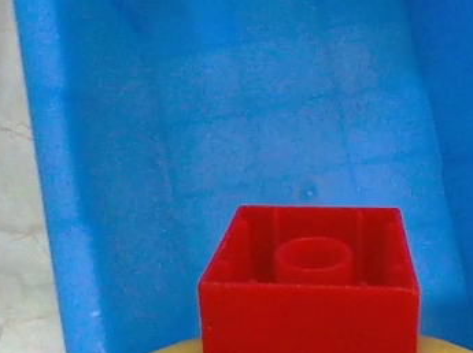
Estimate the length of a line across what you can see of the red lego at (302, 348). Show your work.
Real size ≈ 3.1 cm
Opposite edges: (202, 348), (417, 348)
Apparent size = 417 - 202 = 215 px
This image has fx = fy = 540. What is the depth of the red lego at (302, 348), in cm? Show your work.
Depth = focal length × real size / apparent size = 540 × 3.1 / 215 = 7.8 cm
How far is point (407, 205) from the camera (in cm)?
25.2
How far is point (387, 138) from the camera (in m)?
0.26
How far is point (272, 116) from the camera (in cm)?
25.3
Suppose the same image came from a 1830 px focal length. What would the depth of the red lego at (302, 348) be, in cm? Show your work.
Depth = focal length × real size / apparent size = 1830 × 3.1 / 215 = 26.4 cm
